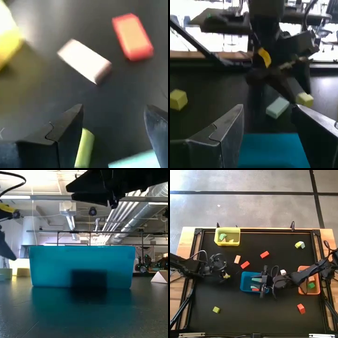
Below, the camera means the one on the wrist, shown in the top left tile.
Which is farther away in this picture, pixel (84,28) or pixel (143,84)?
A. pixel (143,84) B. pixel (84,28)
B
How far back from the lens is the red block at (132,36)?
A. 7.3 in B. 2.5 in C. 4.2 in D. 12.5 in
A
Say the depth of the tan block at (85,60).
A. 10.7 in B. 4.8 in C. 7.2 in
C
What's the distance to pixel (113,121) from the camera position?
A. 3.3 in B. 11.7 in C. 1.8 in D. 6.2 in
D
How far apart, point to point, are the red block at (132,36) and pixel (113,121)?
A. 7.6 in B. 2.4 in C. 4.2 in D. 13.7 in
C
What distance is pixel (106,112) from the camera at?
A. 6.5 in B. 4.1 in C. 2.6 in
A
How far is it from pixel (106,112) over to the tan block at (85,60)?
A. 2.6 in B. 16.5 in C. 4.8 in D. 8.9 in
A
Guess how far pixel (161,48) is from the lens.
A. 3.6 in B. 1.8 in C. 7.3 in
C
